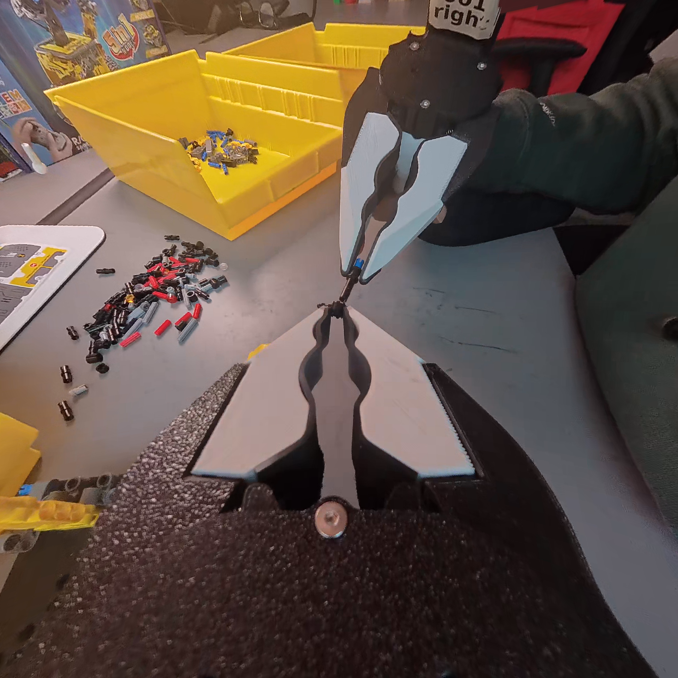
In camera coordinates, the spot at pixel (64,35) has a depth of 41.3 centimeters.
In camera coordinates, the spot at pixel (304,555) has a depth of 4.7 centimeters.
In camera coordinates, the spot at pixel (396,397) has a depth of 8.3 centimeters.
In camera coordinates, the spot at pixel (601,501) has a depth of 15.7 centimeters.
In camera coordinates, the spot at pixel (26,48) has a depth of 39.2 centimeters.
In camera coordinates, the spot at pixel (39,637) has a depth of 12.0 centimeters.
